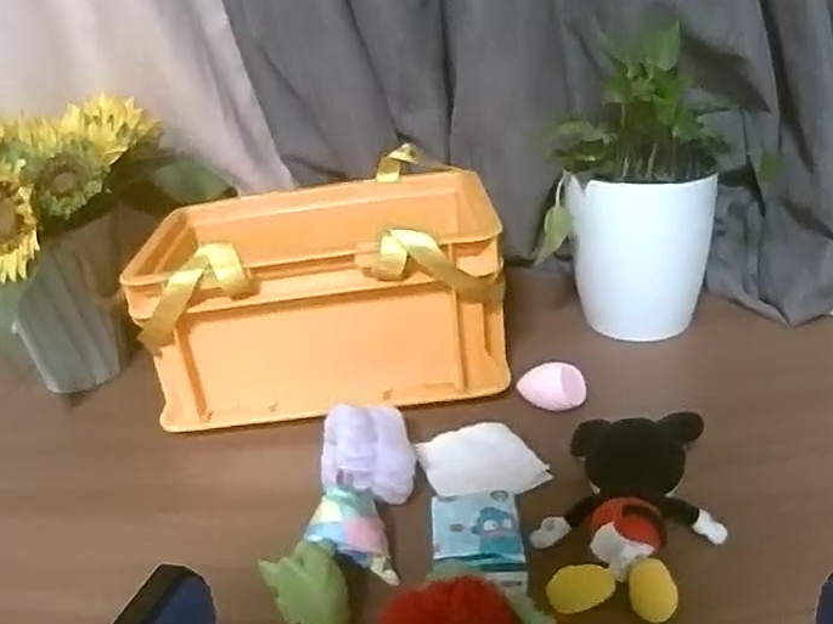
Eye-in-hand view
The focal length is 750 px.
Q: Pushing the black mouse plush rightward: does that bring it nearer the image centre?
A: No.
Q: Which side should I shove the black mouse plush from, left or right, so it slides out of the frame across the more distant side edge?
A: Right.
